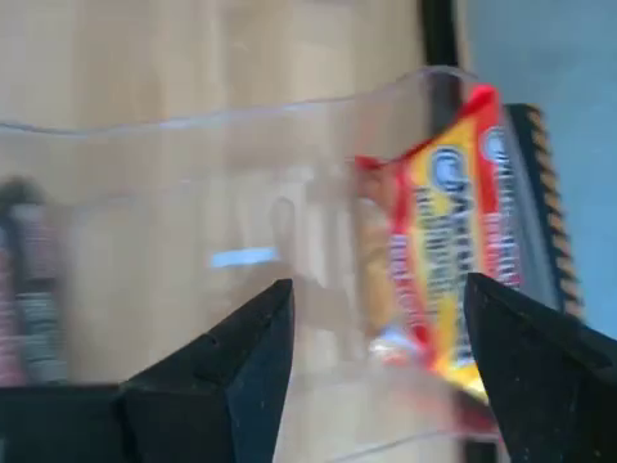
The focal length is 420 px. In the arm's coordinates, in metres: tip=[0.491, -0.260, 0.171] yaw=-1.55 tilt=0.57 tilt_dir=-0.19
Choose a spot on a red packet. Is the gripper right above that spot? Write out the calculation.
Red packet: at (450, 245)
Going straight down, the gripper lands at: (312, 310)
Error right in the picture: about 0.053 m
Error up in the picture: about 0.028 m
Picture right, in the arm's axes = (cos(yaw), sin(yaw)) = (cos(-1.55), sin(-1.55)) = (0.021, -1.000)
Picture up, in the arm's axes = (-sin(yaw), cos(yaw)) = (1.000, 0.021)
Move = error right * picture right + error up * picture up = 0.053 * (0.021, -1.000) + 0.028 * (1.000, 0.021) = (0.029, -0.052) m
New position = tip + move = (0.491, -0.260) + (0.029, -0.052) = (0.520, -0.312) m
Distance to move = sqrt(0.029^2 + (-0.052)^2) = 0.060 m
Lined up (within 0.02 m)? 0.060 >= 0.02, so no
